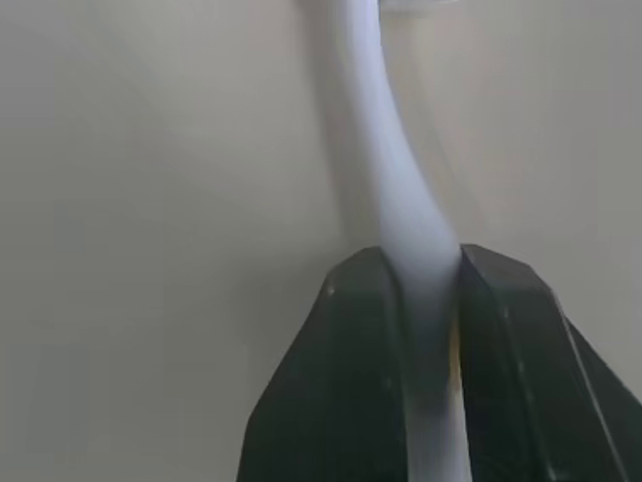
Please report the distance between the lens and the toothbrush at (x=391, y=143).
Around 9.4 cm.
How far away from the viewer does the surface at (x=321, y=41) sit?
Around 9.7 cm.
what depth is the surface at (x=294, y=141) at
Around 9.7 cm.
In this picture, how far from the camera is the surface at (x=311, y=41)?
Around 9.7 cm.
